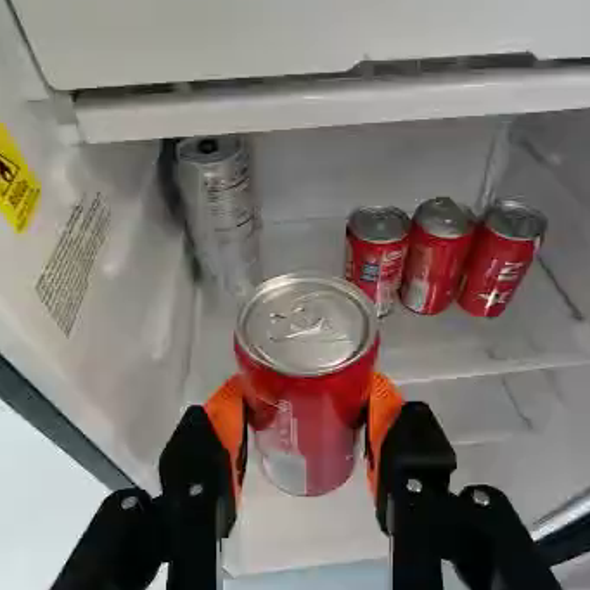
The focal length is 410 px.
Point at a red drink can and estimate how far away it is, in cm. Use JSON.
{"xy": [442, 224], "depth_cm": 35.6}
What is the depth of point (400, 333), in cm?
41.4
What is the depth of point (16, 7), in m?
0.142
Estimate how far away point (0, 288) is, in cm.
14.6
